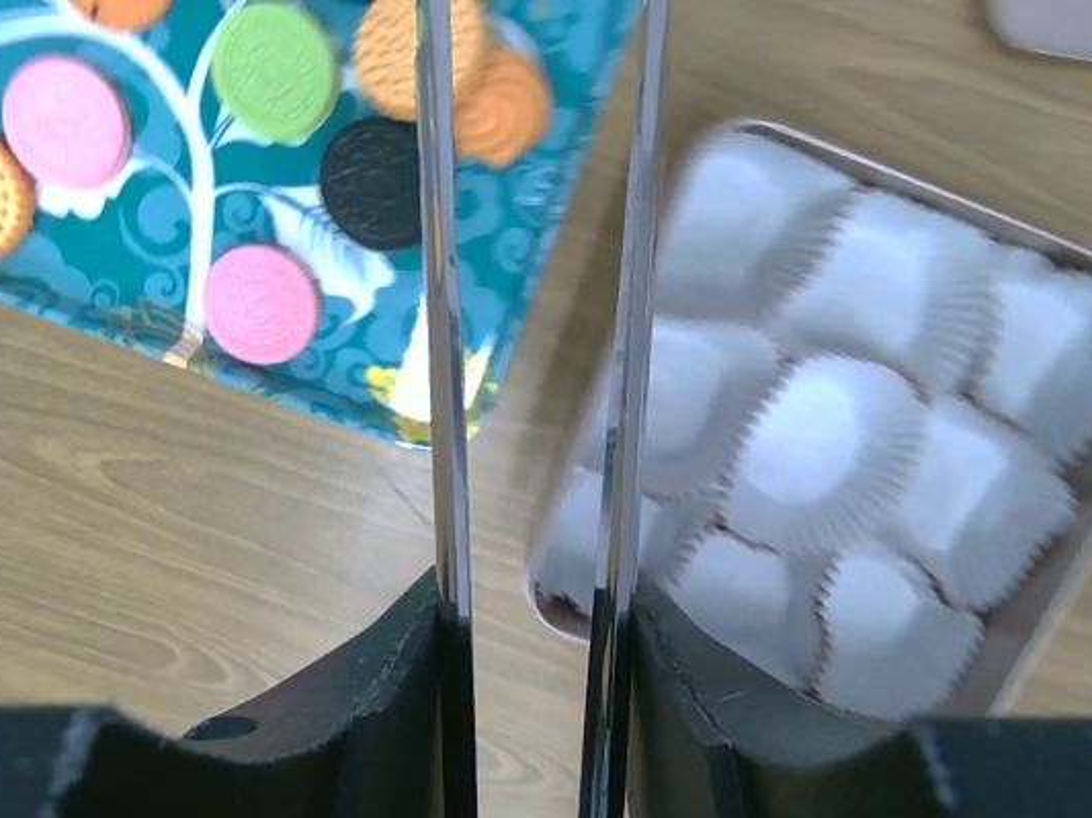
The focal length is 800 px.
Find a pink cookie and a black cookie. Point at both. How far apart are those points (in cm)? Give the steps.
Pink cookie: pixel (64, 113), depth ≈ 28.8 cm
Black cookie: pixel (369, 162), depth ≈ 28.4 cm
Offset in the image plane ≈ 11.4 cm
Depth offset = 28.8 - 28.4 = 0.4 cm
Straight-line distance = √(offset in the image plane² + depth offset²) = √(11.4² + 0.4²) = 11.4 cm
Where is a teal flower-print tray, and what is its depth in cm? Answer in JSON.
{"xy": [113, 261], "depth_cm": 30.7}
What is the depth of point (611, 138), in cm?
29.3
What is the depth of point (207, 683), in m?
0.358
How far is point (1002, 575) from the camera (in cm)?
30.3
